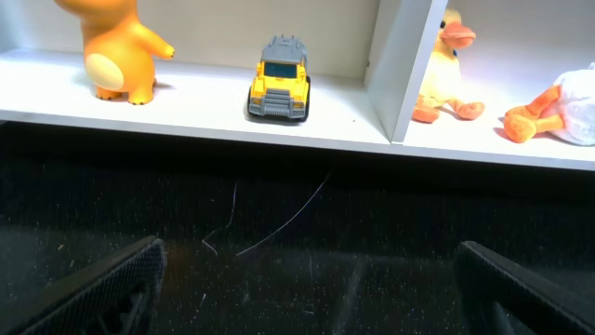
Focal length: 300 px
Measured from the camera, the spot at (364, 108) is 36.4 centimeters away.
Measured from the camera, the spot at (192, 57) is 44.7 centimeters away.
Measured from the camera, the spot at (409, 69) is 27.0 centimeters away.
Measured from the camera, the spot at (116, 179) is 36.8 centimeters away.
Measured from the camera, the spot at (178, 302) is 24.3 centimeters away.
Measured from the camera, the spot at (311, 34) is 42.4 centimeters away.
